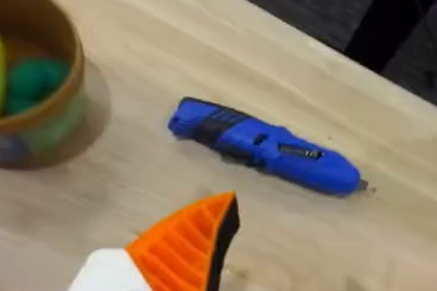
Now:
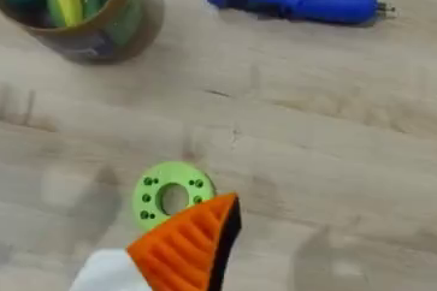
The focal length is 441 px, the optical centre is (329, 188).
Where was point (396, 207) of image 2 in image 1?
out of view
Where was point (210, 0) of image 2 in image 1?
[171, 128]
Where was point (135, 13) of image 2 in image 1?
[68, 123]
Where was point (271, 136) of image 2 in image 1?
out of view
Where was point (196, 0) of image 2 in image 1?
[153, 123]
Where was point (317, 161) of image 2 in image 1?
out of view
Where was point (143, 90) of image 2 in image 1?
[47, 213]
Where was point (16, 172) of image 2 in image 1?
out of view
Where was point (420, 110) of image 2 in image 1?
out of view
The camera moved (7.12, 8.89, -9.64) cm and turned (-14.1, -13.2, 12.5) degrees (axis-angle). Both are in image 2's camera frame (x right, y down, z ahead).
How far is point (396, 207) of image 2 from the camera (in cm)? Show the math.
Same point in image 1: out of view, so can't triangulate
Depth ≈ 57.2 cm
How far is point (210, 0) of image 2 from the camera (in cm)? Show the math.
Same point in image 1: (171, 128)
Lens distortion: small
Corrected for the turn = (171, 128) rotated by (14.1, 13.2, -12.5) degrees = (252, 44)
Parallax in y = 44 − 0 = 44 px
Pixels from centre = 44 − 188 = -144 px
Depth = (focal length × move down − pixels from centre × move ahead) ÷ parallax = (441 × 8.89 − (-144) × (-9.64)) ÷ 44 = (3920.49 − 1388.16) ÷ 44 = 2532.33 ÷ 44 = 57.6 cm
